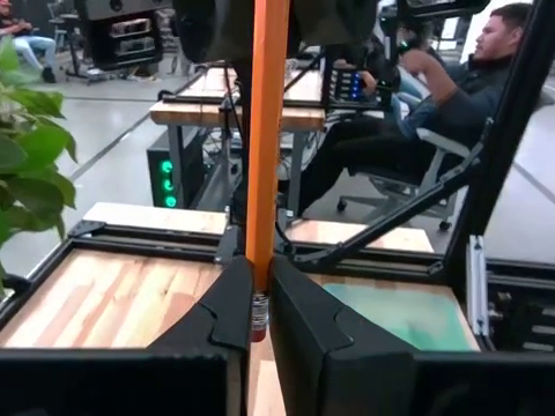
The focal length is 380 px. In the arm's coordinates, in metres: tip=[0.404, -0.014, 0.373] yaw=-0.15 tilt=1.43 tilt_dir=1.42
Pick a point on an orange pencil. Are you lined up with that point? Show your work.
Orange pencil: at (266, 138)
Going straight down, the gripper lands at: (266, 276)
Error right in the picture ≈ -0.001 m
Error up in the picture ≈ 0.000 m
Picture right, in the arm's axes = (cos(yaw), sin(yaw)) = (cos(-0.15), sin(-0.15)) = (0.989, -0.149)
Picture up, in the arm's axes = (-sin(yaw), cos(yaw)) = (0.149, 0.989)
Move = error right × picture right + error up × picture up = -0.001 × (0.989, -0.149) + 0.000 × (0.149, 0.989) = (-0.001, 0.000) m
Goal = tip + move = (0.404, -0.014) + (-0.001, 0.000) = (0.403, -0.014) m
Length of the move = √((-0.001)² + 0.000²) = 0.001 m
Lined up (within 0.02 m)? 0.001 < 0.02, so yes
